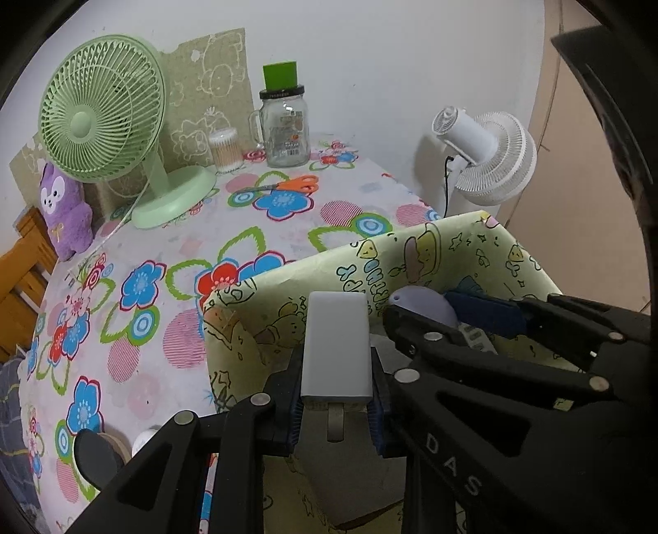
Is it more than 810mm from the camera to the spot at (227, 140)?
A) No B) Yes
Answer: A
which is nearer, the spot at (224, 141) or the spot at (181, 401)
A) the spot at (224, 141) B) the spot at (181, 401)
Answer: B
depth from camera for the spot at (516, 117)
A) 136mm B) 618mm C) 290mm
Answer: B
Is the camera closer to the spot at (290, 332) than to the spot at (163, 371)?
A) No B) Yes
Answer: B
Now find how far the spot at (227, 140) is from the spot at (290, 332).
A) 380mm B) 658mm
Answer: A
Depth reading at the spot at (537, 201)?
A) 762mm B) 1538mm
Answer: A
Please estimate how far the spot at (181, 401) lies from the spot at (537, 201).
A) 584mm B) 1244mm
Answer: B
